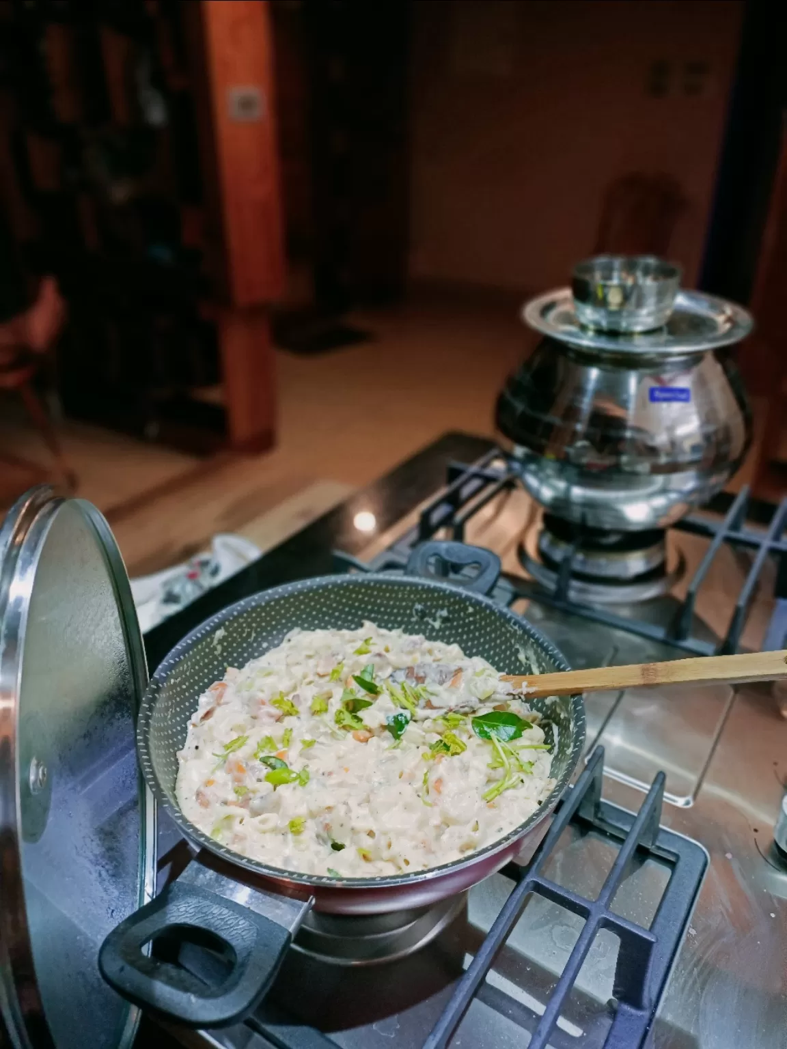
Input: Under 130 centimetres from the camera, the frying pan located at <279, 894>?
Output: yep
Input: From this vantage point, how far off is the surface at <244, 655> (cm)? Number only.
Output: 89.6
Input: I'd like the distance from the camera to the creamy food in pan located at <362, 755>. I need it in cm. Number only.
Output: 79.6
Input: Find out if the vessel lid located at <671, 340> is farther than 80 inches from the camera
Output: nope
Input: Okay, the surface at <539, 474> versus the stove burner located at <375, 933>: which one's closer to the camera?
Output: stove burner located at <375, 933>
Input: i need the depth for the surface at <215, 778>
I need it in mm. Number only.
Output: 770
